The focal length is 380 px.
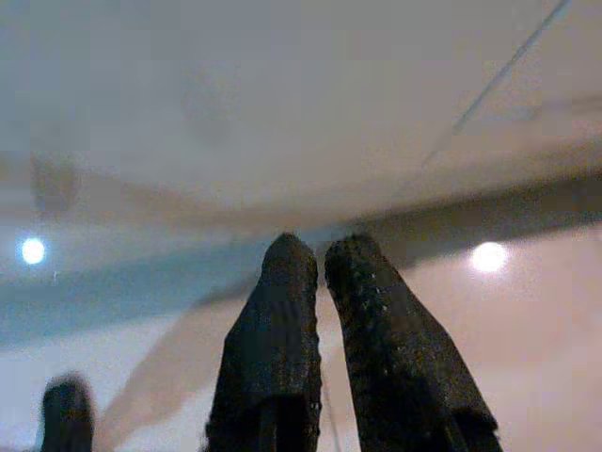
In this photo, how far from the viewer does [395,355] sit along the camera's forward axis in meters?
0.062

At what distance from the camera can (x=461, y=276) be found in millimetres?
709

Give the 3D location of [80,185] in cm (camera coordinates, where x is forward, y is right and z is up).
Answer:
(31.6, -18.6, 3.0)

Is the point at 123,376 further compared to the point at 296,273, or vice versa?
the point at 123,376

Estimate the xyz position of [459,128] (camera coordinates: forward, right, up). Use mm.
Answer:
(379, 163, 94)

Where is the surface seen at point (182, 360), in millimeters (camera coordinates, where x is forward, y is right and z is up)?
(631, -199, -236)

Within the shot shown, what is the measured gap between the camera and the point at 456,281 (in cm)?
70.3

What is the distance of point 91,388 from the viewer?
0.618m

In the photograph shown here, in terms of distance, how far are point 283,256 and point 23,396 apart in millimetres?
748

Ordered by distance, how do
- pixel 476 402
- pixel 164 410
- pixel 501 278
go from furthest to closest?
pixel 501 278
pixel 164 410
pixel 476 402

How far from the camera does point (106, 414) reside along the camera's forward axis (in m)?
0.609

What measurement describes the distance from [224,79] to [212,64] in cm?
1.6

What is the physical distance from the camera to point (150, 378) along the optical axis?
0.624 meters

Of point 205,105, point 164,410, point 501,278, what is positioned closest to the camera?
point 205,105

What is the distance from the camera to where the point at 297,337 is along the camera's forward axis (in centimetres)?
6.3

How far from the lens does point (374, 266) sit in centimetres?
8.1

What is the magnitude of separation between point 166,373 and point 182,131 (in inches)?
19.59

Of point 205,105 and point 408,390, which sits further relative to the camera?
point 205,105

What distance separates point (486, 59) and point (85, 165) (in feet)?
1.025

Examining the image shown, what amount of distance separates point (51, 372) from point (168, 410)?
0.210 metres

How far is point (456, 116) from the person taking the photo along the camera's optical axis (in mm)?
350

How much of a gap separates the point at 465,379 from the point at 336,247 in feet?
0.163

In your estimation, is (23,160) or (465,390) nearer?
(465,390)
